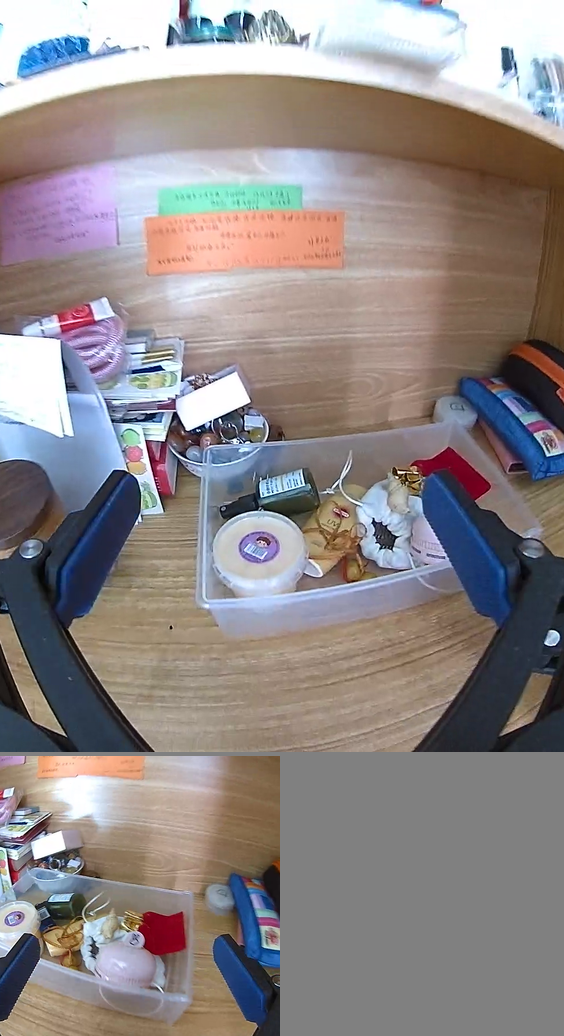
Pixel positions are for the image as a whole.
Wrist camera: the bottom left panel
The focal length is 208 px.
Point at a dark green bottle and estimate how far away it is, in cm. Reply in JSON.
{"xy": [65, 906], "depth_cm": 28.7}
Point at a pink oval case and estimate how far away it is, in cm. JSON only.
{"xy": [127, 966], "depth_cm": 17.8}
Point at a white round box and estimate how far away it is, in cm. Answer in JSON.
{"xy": [220, 899], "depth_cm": 35.2}
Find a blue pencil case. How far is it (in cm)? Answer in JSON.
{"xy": [266, 924], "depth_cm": 24.0}
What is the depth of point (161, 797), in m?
0.335
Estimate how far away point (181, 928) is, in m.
0.234
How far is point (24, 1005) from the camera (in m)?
0.194
